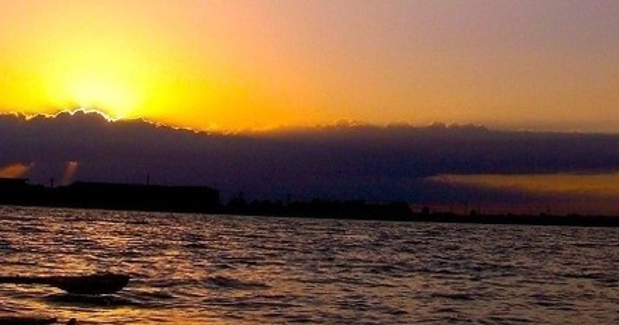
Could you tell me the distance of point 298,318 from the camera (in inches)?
843

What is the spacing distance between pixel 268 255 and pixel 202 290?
24.2m

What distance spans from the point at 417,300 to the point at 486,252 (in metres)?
42.4

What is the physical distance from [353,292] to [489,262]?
25225mm

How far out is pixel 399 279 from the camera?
36163mm

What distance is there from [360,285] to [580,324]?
35.9ft

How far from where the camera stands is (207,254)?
5104 cm

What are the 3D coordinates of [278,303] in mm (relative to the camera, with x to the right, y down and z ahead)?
(-772, 3483, 24874)

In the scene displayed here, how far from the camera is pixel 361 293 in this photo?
29010 mm

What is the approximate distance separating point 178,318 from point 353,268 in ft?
76.3

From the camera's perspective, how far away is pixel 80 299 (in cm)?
2339

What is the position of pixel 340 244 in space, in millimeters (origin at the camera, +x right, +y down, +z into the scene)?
(2254, 6141, 75537)

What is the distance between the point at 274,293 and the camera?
2788 centimetres

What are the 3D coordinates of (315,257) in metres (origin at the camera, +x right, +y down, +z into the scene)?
(0.26, 4.87, 51.90)

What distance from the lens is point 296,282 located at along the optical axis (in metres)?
33.0

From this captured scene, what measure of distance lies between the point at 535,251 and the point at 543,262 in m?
20.0

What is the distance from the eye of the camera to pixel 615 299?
3076cm

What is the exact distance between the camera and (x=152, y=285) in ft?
94.5

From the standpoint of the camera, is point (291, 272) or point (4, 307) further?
point (291, 272)
